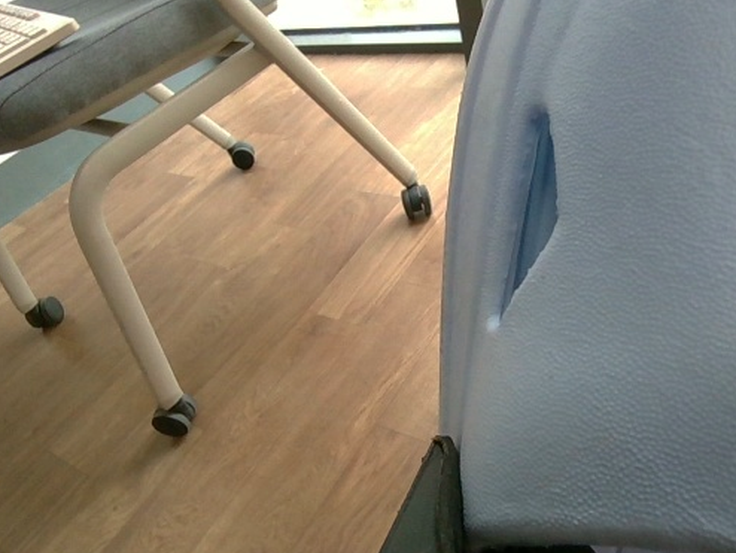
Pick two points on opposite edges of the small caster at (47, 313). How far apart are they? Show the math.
Actual size ≈ 5.9 cm
Edge pixels: (32, 327), (59, 303)
Size in the image = √((59 − 32)² + (327 − 303)²) = 36 px
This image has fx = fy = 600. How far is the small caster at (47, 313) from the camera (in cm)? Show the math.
Depth = focal length × actual size ÷ size in the image = 600 × 5.9 ÷ 36 = 98.3 cm
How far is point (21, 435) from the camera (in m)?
0.895
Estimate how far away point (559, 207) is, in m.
0.071
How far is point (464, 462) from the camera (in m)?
0.081
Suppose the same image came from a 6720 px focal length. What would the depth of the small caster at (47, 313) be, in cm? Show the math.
Depth = focal length × actual size ÷ size in the image = 6720 × 5.9 ÷ 36 = 1101.3 cm
